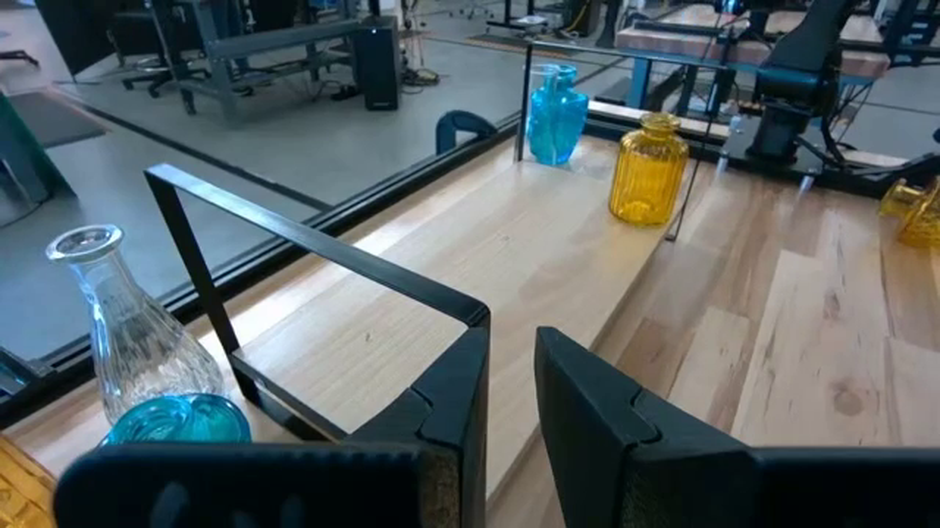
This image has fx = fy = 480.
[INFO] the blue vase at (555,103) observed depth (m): 0.630
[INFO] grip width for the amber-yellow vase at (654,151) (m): 0.060
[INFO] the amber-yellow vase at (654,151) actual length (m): 0.105
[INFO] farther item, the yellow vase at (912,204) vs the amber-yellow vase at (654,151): yellow vase
